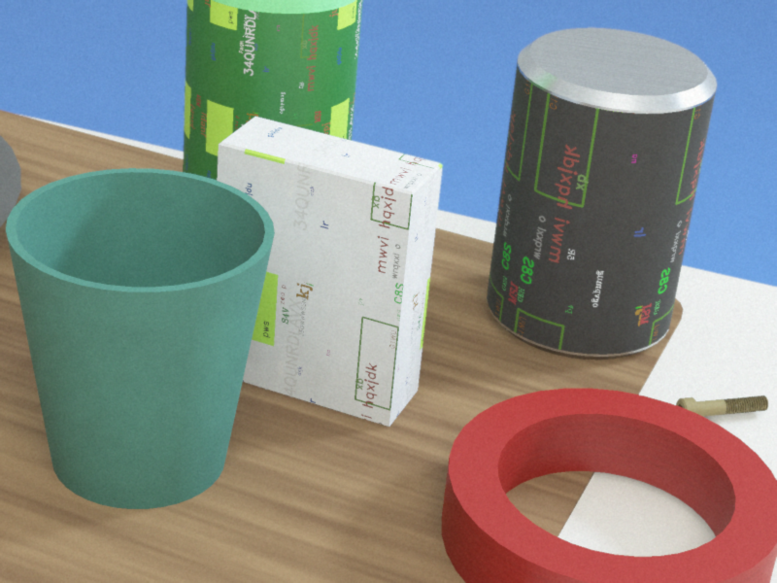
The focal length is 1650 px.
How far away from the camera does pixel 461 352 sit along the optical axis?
63.3 cm

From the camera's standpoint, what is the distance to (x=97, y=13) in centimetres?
261.0

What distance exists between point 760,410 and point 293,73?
212 mm

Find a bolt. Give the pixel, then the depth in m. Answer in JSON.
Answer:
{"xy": [725, 405], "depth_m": 0.607}

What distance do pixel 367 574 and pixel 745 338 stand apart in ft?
0.735

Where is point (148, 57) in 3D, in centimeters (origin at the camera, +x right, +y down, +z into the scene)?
(-35.9, -34.9, 246.7)

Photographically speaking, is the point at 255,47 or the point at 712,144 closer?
the point at 255,47

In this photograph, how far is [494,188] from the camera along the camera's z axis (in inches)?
85.60

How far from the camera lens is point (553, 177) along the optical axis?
0.601m

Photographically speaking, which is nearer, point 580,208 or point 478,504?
point 478,504

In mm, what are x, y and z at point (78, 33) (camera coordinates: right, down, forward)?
(-475, -395, 2528)

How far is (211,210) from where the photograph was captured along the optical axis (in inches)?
21.49

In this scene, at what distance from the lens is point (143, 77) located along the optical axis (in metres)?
2.401

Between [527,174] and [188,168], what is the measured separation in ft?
0.426

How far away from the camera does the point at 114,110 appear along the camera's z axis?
90.20 inches

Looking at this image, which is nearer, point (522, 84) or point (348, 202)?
point (348, 202)

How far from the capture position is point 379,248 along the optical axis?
552 millimetres

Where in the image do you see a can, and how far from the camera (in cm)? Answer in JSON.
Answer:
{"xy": [597, 190], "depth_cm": 59.6}
